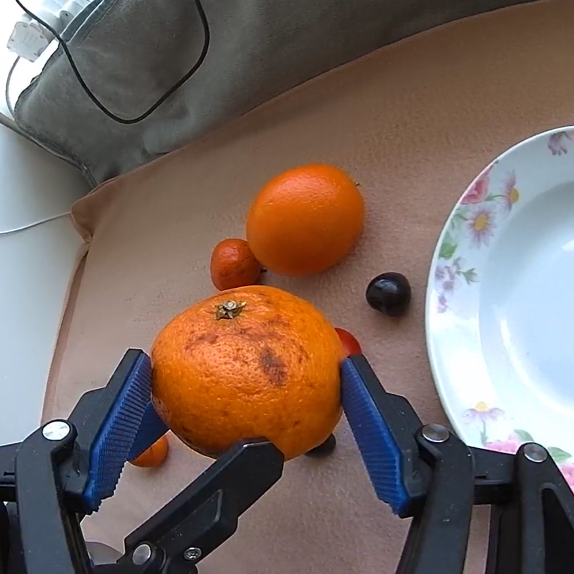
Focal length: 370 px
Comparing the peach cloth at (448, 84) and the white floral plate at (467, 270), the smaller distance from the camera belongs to the white floral plate.
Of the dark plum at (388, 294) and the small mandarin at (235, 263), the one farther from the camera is the small mandarin.
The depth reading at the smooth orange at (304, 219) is 0.201 meters.
